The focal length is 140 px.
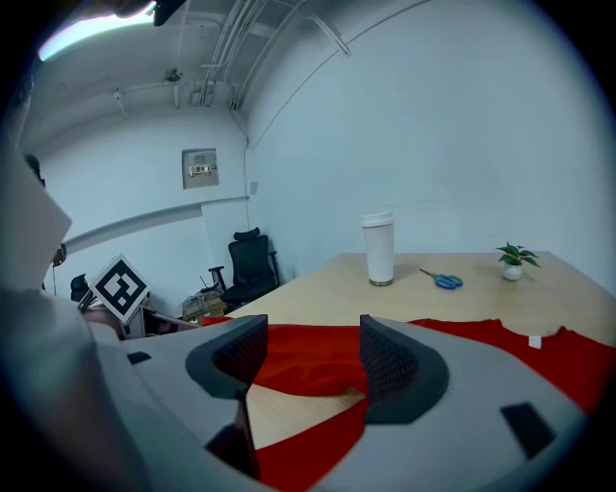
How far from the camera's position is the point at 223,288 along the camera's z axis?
132.2 cm

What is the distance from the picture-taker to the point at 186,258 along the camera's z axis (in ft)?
4.946

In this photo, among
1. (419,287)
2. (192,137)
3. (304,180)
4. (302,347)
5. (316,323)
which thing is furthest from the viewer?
(192,137)

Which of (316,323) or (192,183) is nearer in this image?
(316,323)

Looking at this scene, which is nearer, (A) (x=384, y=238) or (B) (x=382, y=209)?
(A) (x=384, y=238)

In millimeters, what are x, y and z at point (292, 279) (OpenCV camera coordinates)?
(-203, 385, 1657)

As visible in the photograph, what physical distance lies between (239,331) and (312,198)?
1.113m

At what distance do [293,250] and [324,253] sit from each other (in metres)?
0.445

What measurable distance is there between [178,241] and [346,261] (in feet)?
6.418

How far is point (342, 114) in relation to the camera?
0.704 m

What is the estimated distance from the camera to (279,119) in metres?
1.142

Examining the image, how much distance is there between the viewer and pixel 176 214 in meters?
1.394

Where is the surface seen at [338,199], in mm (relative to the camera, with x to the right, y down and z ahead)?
(188, -307, 922)

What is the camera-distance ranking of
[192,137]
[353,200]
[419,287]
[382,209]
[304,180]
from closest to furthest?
1. [419,287]
2. [382,209]
3. [353,200]
4. [304,180]
5. [192,137]

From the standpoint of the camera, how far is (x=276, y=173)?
137.7 cm

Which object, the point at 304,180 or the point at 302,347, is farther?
the point at 304,180

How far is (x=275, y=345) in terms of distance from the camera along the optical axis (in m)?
0.223

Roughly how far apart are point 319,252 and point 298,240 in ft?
0.881

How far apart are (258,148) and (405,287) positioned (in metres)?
1.999

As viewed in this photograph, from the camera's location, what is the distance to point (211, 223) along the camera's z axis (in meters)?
1.640

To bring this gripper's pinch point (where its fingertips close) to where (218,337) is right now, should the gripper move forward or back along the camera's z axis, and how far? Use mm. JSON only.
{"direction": "back", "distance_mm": 51}

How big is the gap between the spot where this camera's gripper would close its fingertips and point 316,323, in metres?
0.201

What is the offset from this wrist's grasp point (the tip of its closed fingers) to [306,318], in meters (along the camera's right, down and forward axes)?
(0.000, 0.106, 0.192)

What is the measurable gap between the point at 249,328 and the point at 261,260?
1.684 metres

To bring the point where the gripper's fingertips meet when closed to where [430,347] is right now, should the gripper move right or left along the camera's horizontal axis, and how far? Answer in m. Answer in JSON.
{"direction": "right", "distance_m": 0.059}

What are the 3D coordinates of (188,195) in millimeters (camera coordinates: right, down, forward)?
(-1476, -615, 1417)

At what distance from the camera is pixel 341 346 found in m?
0.201
